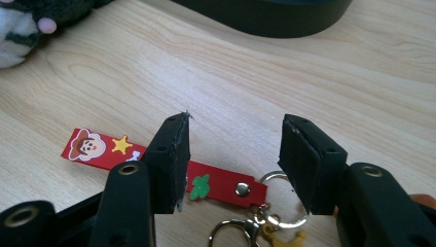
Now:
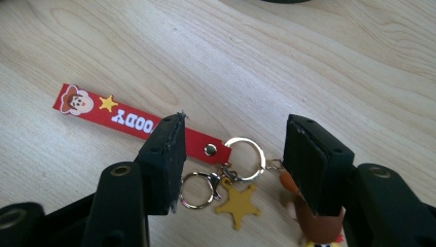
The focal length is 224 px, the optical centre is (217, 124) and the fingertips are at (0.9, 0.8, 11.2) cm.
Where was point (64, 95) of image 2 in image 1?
[74, 140]
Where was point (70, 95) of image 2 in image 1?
[81, 139]
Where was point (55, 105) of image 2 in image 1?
[63, 152]
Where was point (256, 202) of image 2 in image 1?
out of view
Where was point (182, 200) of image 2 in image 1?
out of view
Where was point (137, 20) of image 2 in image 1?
[151, 66]
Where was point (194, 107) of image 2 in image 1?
[218, 144]
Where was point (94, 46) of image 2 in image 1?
[108, 93]
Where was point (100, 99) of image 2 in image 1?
[113, 141]
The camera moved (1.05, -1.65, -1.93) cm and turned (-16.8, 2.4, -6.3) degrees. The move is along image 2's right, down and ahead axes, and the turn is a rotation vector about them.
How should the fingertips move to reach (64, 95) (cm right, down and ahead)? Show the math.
In image 1: (74, 140)
Lens distortion: small
With the camera's turn undone = (74, 140) rotated by (16.8, -2.4, 6.3) degrees = (58, 55)
Disparity in y = 55 - 95 = -40 px
Pixels from centre = 55 - 124 = -69 px
Depth = (focal length * move down - pixels from centre * move ahead) / disparity = (224 * (-1.65) - (-69) * (-1.93)) / (-40) = (-369.6 - 133.17) / (-40) = -502.77 / (-40) = 12.6 cm
Right of the camera = (x - centre x) * depth / focal length = (64 - 217) * 12.6 / 224 = -8.6 cm
Down from the camera = (y - centre y) * depth / focal length = (95 - 124) * 12.6 / 224 = -1.6 cm
Offset = (right, down, depth) - fingertips = (-8.6, -1.6, 12.6) - (0.9, 0.8, 11.2) = (-9.5, -2.4, 1.4) cm
Would closing now pinch that exact spot? no
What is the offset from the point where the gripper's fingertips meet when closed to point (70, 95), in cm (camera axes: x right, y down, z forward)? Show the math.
In image 1: (81, 139)
Lens distortion: small
With the camera's turn undone = (81, 139) rotated by (16.8, -2.4, 6.3) degrees = (66, 55)
Disparity in y = 55 - 95 = -40 px
Pixels from centre = 55 - 124 = -69 px
Depth = (focal length * move down - pixels from centre * move ahead) / disparity = (224 * (-1.65) - (-69) * (-1.93)) / (-40) = (-369.6 - 133.17) / (-40) = -502.77 / (-40) = 12.6 cm
Right of the camera = (x - centre x) * depth / focal length = (70 - 217) * 12.6 / 224 = -8.3 cm
Down from the camera = (y - centre y) * depth / focal length = (95 - 124) * 12.6 / 224 = -1.6 cm
Offset = (right, down, depth) - fingertips = (-8.3, -1.6, 12.6) - (0.9, 0.8, 11.2) = (-9.2, -2.4, 1.4) cm
Would closing now pinch that exact spot? no
